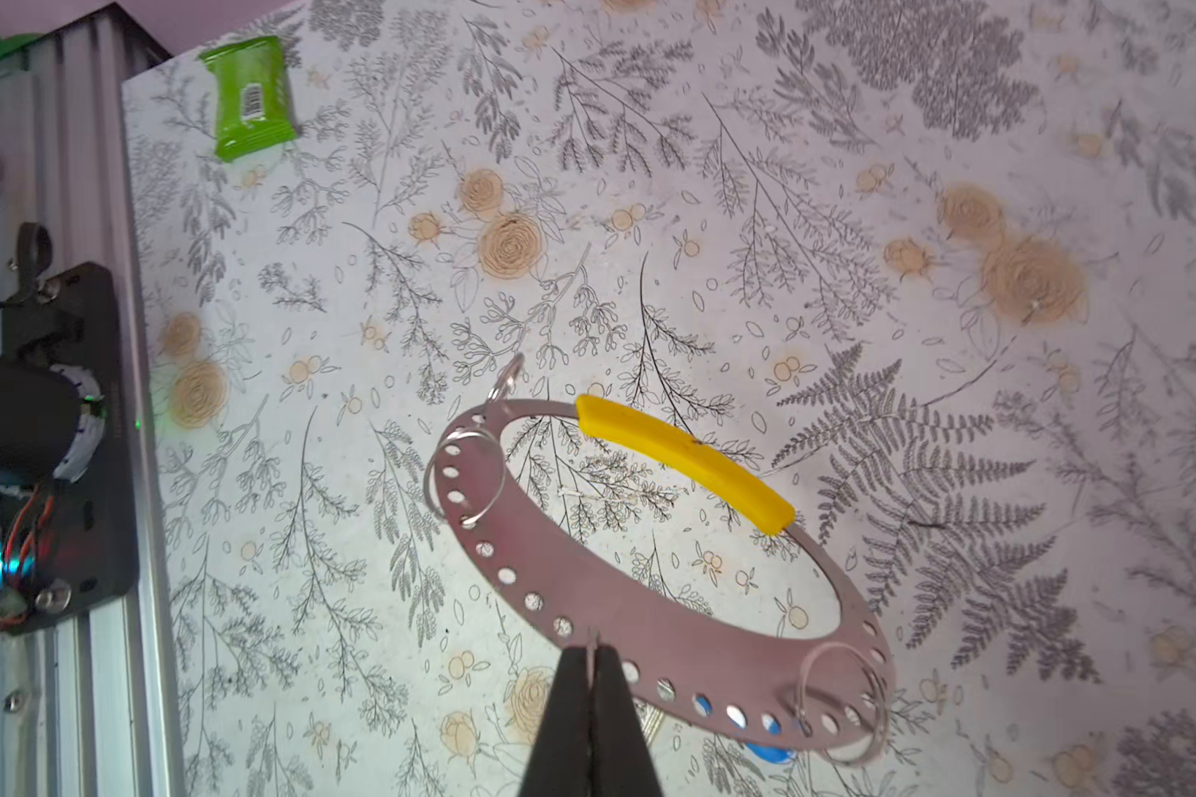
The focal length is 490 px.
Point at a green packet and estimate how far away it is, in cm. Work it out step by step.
Position in the image: (250, 69)
Edges: (219, 104), (287, 91)
Size in pixels = √((287 - 219)² + (104 - 91)²) = 69 px
True size ≈ 4.3 cm
Depth = focal length · true size / size in pixels = 490 · 4.3 / 69 = 30.5 cm
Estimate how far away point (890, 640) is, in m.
0.21
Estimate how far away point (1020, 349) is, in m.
0.23
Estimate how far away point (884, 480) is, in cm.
22.6
